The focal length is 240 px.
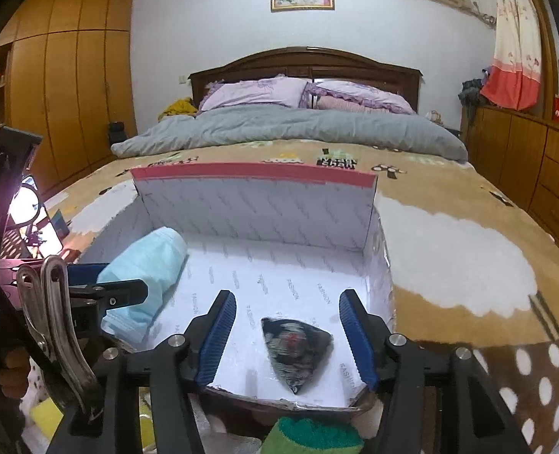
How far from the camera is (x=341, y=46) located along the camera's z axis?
149.8 cm

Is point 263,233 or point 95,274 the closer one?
point 95,274

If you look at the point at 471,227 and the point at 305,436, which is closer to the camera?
the point at 305,436

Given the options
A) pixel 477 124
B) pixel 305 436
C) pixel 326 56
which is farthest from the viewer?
pixel 326 56

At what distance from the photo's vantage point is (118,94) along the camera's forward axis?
1815mm

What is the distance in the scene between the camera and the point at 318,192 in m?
0.194

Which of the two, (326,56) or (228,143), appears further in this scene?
(326,56)

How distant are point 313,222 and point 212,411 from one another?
180 millimetres

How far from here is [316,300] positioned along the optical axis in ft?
0.599

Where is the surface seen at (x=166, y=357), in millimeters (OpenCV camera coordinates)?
(-38, 43, 63)

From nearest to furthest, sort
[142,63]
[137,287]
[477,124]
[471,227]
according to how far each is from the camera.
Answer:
[137,287] < [471,227] < [477,124] < [142,63]

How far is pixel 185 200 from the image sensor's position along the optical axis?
0.246m

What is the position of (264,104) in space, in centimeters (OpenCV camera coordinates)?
(-9.8, -73.6, 127.6)

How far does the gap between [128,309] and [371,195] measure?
0.731 ft

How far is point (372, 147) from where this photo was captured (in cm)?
73.8

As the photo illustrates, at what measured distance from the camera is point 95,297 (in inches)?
4.22

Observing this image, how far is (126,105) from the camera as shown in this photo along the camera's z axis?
1989 mm

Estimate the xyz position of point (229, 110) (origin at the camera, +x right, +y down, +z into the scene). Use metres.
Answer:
(-0.299, -0.683, 1.244)

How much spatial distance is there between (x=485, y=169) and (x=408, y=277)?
1.746m

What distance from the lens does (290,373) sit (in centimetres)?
11.9

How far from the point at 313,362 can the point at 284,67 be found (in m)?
2.148

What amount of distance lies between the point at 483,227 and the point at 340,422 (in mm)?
372

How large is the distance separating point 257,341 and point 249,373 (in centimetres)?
2.6
